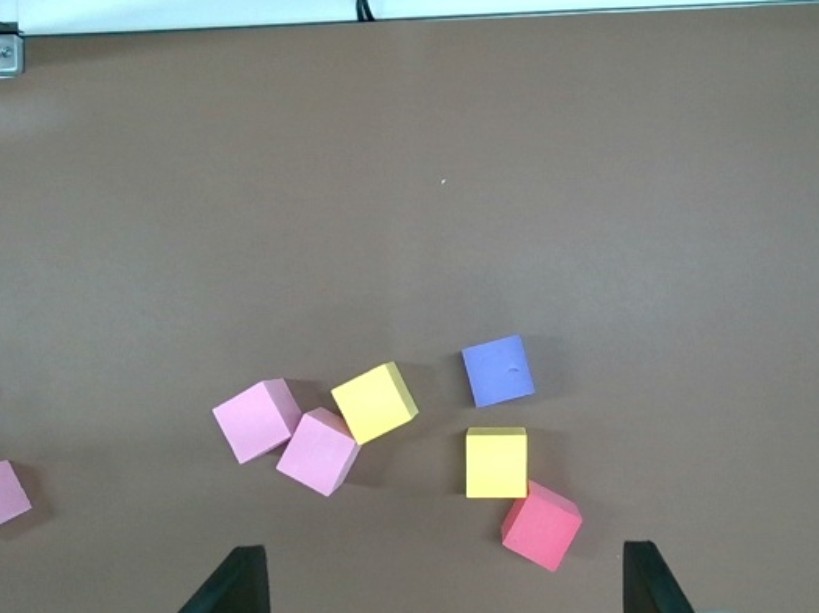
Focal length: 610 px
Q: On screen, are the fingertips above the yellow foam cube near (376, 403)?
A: no
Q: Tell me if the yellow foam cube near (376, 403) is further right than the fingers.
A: no
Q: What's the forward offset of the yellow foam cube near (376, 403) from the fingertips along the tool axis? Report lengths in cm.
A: 43.1cm
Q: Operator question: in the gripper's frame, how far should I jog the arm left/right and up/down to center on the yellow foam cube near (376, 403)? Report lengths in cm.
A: 9.3cm left, 5.8cm down
